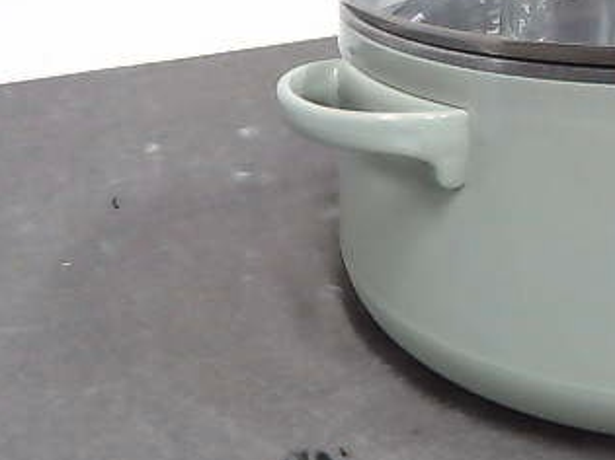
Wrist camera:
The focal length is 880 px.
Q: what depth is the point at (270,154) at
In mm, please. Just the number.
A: 571
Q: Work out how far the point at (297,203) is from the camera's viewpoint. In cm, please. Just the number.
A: 50
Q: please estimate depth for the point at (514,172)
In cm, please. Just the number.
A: 26
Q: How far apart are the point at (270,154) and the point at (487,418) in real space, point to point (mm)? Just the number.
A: 290
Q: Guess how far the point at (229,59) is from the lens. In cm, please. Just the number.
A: 76
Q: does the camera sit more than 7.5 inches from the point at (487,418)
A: Yes.
